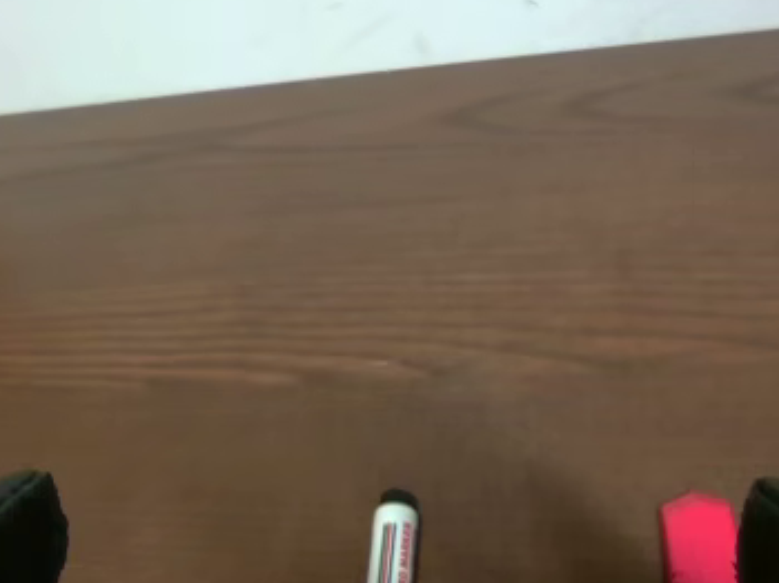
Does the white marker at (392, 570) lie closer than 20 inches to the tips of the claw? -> Yes
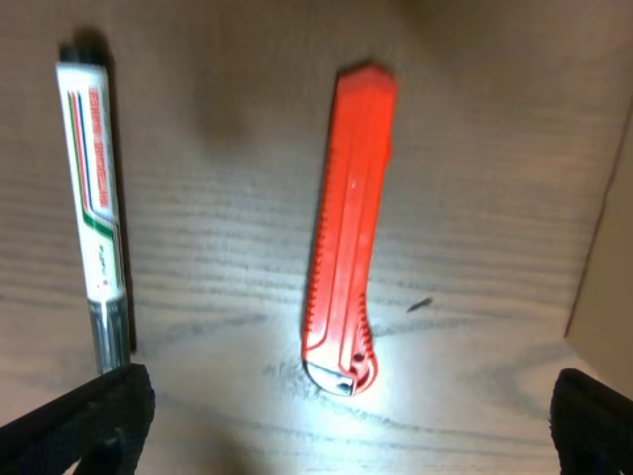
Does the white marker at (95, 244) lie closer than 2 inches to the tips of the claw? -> No
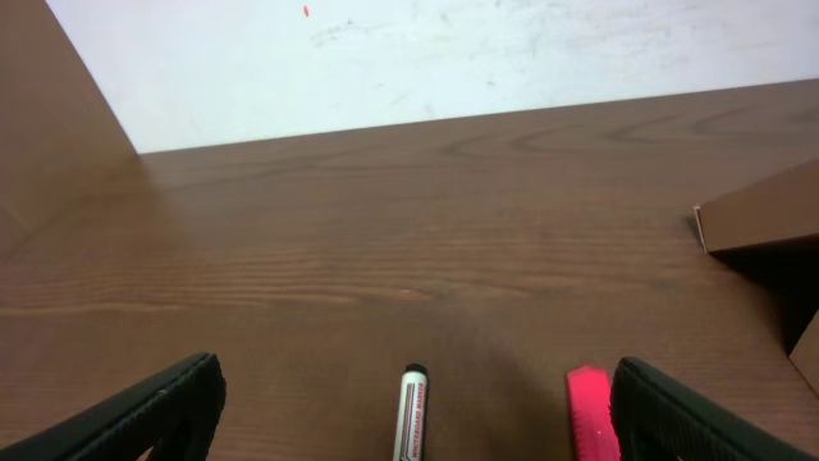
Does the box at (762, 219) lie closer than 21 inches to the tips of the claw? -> Yes
